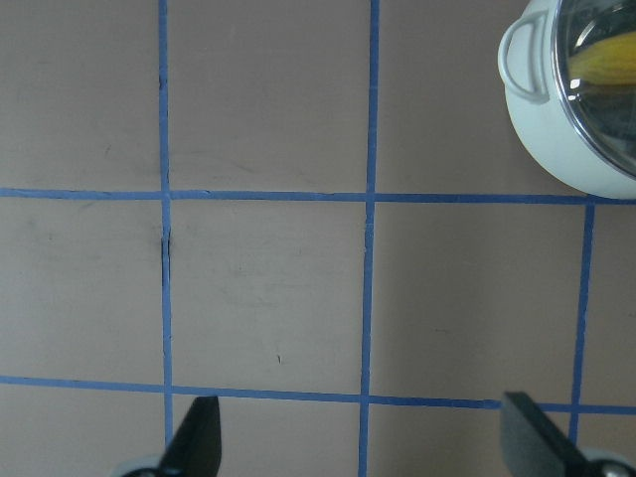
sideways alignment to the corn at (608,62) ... right 243 millimetres
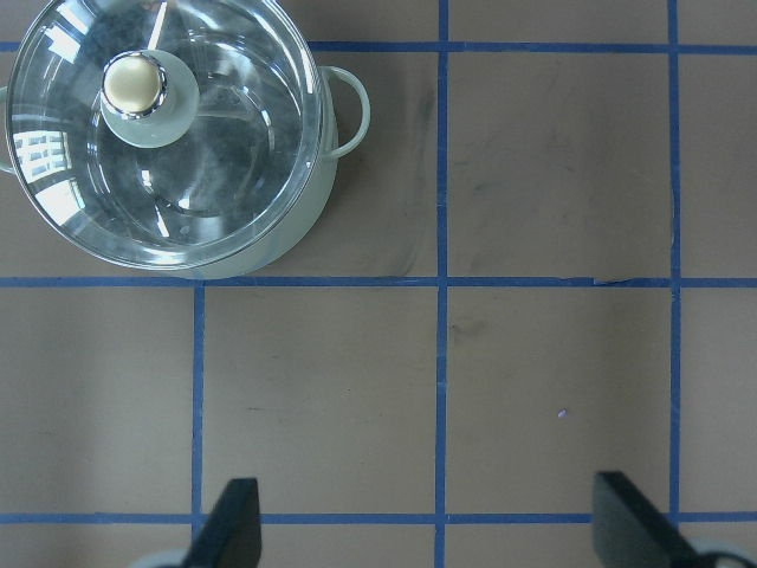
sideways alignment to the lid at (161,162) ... left 208 millimetres
